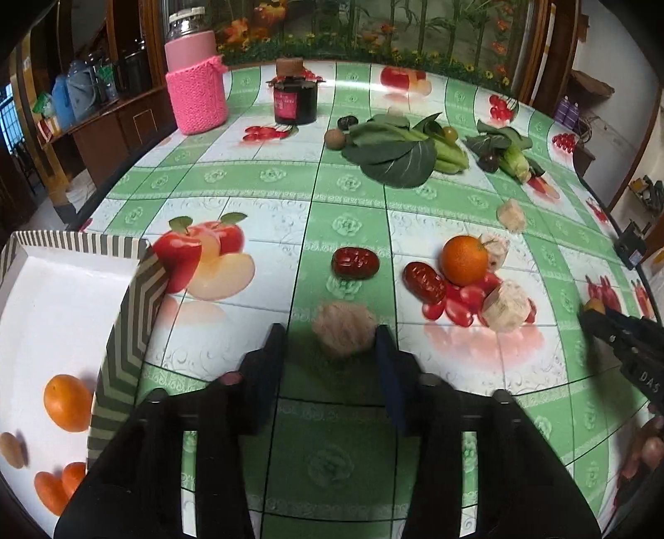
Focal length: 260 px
Planning a pinch grasp on the red date: how wide is it?
19 mm

how long the red date in real life
28 mm

How far away does the pink-sleeved bottle sit from the point where this was shot?
220 mm

Find the depth of the dark jar.
260 mm

